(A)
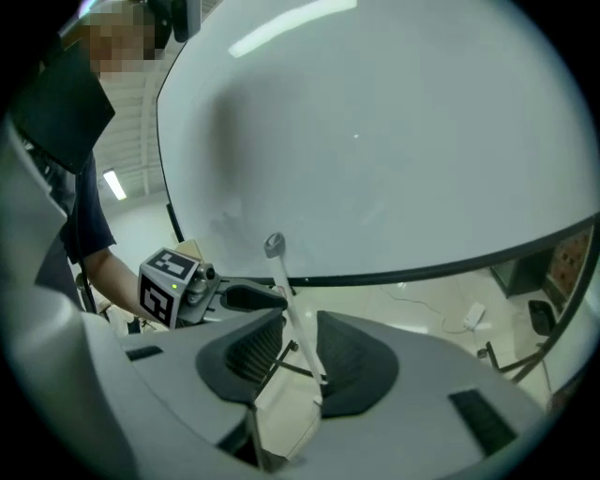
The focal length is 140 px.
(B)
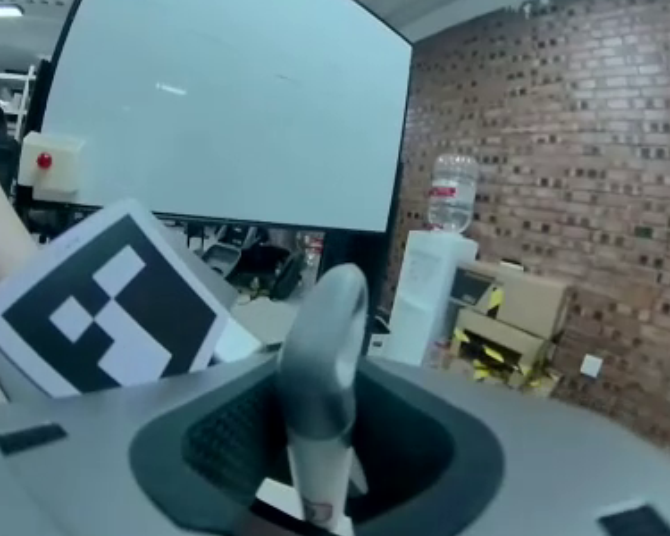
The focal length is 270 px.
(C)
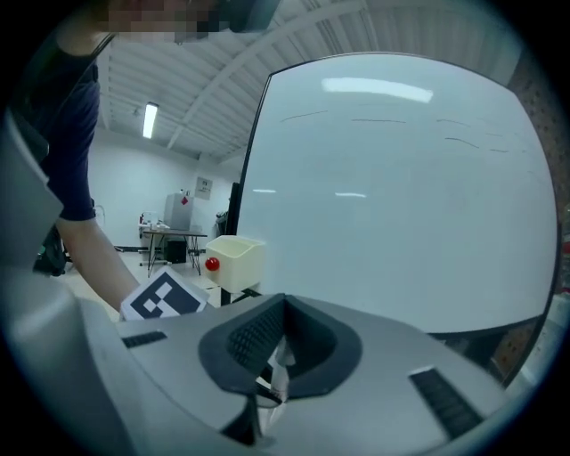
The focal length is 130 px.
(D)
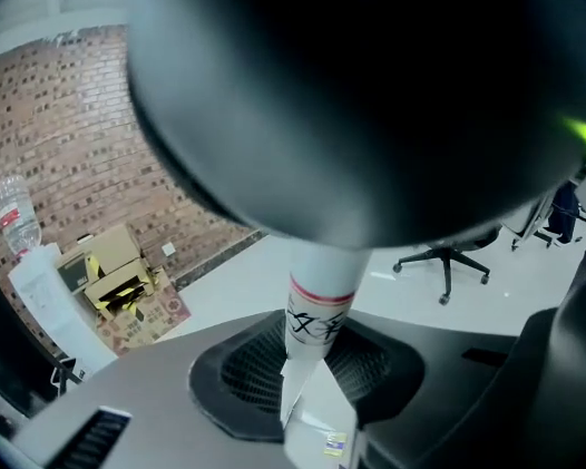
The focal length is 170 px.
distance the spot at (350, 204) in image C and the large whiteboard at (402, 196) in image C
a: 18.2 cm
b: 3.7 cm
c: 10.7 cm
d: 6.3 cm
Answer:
c
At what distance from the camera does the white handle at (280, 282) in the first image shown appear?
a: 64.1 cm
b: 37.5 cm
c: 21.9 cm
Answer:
c
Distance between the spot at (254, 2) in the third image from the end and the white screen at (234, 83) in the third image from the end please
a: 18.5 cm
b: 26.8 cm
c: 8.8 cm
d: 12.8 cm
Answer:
b
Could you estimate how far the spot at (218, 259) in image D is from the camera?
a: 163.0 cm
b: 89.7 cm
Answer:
a
